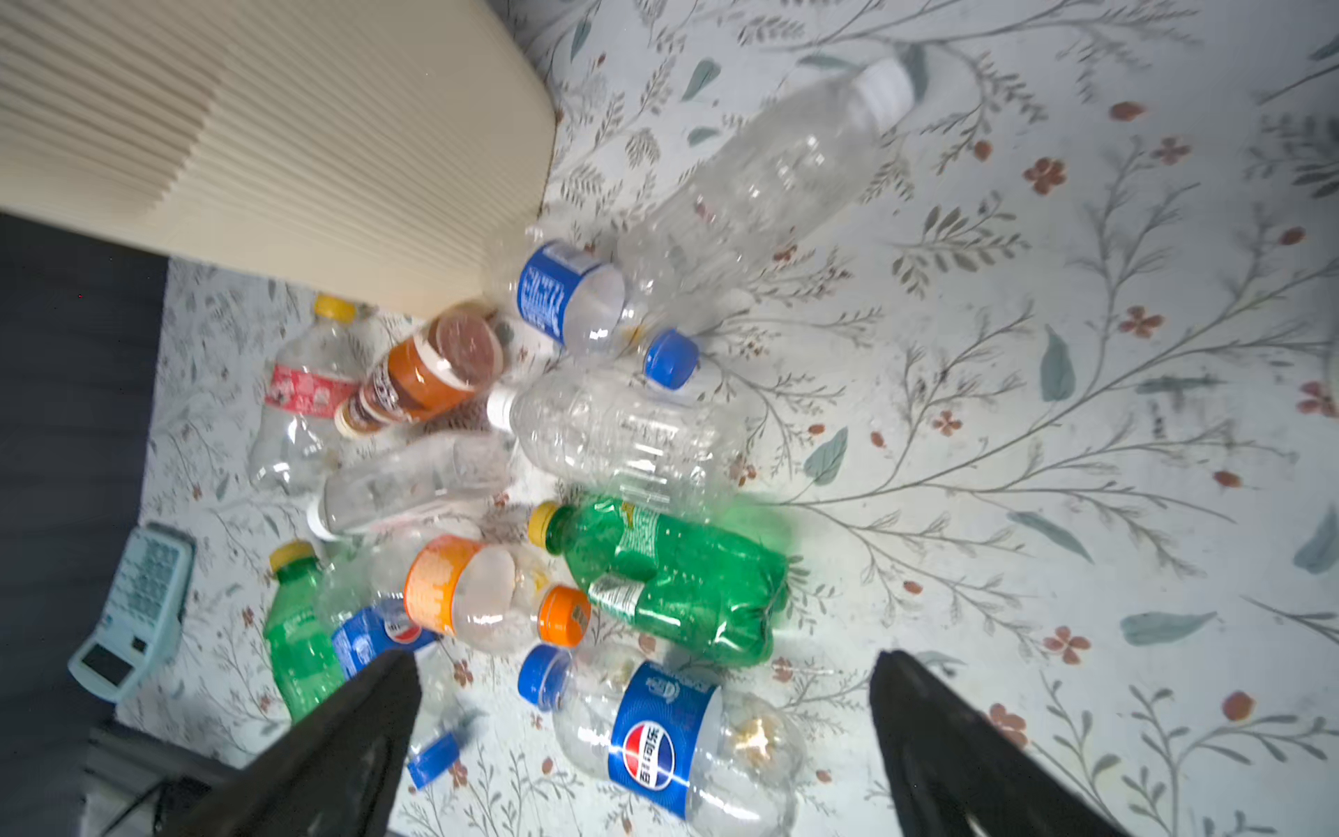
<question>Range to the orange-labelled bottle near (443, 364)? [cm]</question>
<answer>30.6</answer>
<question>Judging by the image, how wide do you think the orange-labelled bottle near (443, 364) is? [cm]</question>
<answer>5.4</answer>
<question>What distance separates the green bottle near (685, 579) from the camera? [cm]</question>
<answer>24.3</answer>
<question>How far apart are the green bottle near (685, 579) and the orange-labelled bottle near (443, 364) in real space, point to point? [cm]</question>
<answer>19.8</answer>
